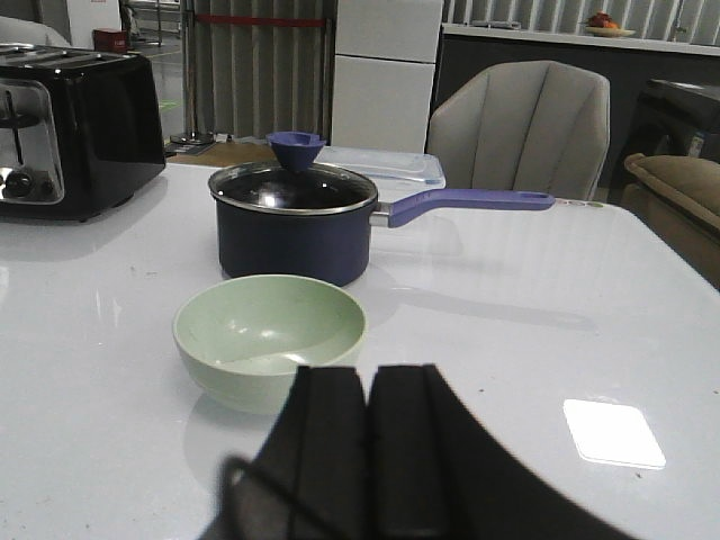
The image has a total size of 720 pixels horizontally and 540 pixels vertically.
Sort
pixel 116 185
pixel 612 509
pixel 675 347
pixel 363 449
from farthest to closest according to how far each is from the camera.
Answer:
pixel 116 185
pixel 675 347
pixel 612 509
pixel 363 449

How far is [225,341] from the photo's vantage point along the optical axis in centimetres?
43.8

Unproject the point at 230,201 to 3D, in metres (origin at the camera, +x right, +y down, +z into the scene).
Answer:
(-0.128, -0.054, 0.525)

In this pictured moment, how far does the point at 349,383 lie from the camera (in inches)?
4.06

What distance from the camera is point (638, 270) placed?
2.061 ft

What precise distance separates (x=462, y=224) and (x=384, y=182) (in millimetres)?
133

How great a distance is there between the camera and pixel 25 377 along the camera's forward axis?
42.4cm

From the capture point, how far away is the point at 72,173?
622 millimetres

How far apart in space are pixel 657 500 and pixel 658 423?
0.247 ft

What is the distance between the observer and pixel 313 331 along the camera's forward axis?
0.458m

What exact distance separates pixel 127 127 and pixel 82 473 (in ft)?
1.652

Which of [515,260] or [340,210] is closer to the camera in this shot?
[340,210]

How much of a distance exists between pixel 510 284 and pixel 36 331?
456mm

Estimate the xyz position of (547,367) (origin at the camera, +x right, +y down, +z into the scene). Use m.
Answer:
(0.148, 0.088, 0.449)

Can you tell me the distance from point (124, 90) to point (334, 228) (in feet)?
1.244

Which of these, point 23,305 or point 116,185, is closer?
point 23,305

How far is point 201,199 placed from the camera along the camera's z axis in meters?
0.827

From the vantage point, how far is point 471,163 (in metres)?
1.615

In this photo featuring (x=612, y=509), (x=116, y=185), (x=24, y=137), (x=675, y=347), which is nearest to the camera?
(x=612, y=509)

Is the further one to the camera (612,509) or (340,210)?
(340,210)

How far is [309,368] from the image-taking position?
0.351 feet

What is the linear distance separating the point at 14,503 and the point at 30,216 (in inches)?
16.65

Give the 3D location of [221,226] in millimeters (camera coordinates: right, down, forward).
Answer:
(-146, -32, 562)
